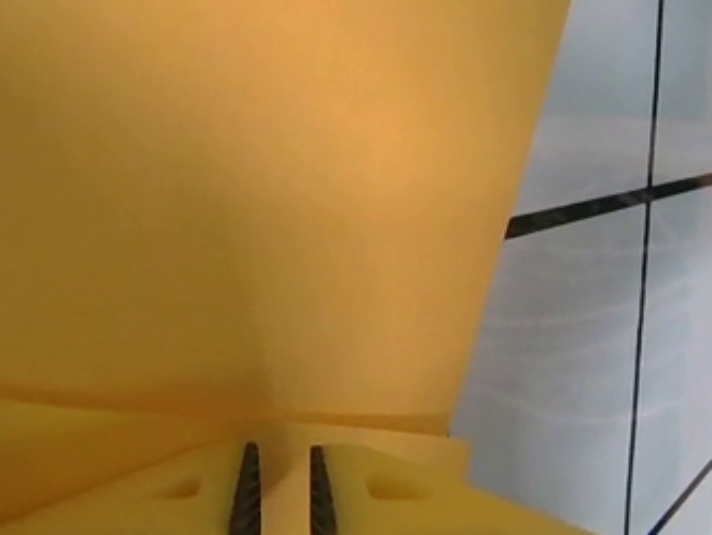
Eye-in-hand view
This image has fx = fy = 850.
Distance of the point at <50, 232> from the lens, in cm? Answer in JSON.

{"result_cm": 7.8}

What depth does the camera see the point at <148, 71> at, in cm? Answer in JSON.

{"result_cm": 8.4}

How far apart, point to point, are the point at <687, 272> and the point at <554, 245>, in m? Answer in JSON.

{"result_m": 0.100}

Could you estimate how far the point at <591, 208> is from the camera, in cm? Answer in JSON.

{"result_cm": 19.0}

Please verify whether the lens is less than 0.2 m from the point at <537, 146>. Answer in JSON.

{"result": true}

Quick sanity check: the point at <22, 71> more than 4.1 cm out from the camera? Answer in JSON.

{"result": true}

